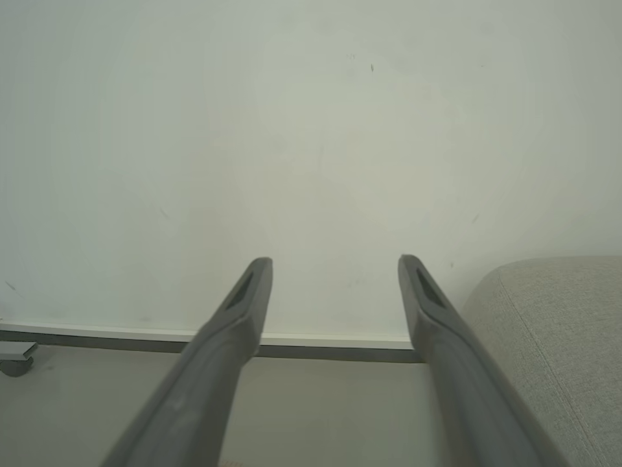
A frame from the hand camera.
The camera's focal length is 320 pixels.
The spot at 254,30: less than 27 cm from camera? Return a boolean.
False
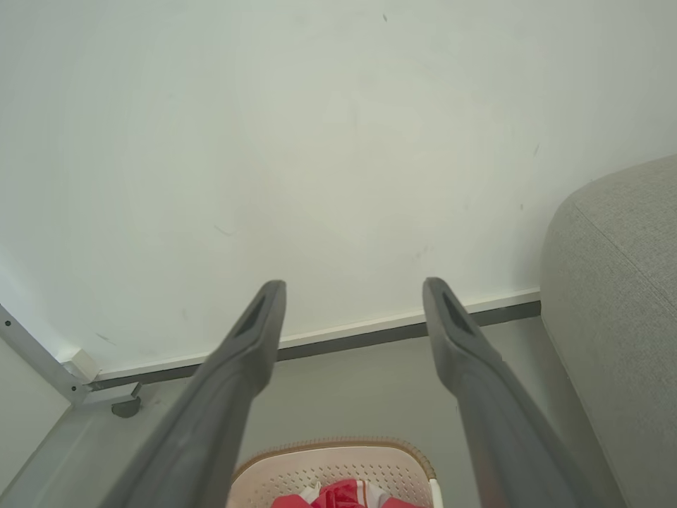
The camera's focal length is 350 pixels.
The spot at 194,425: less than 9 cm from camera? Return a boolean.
True
